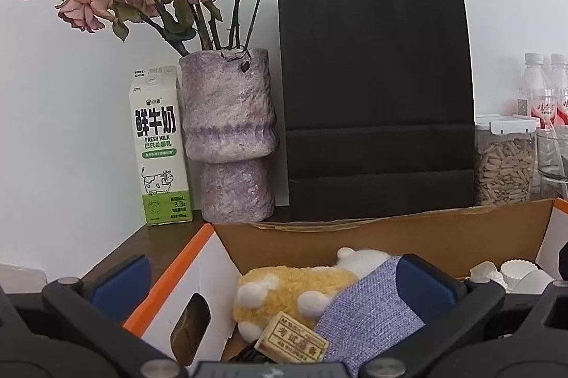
Question: What's the real length of the milk carton located at (152,97), longest dimension, in cm? No need to be exact. Number only.
Answer: 23

Question: The milk carton located at (152,97) or the purple cloth, which one's closer?
Answer: purple cloth

Question: closer to camera: the black paper bag or the yellow plush toy?
Answer: yellow plush toy

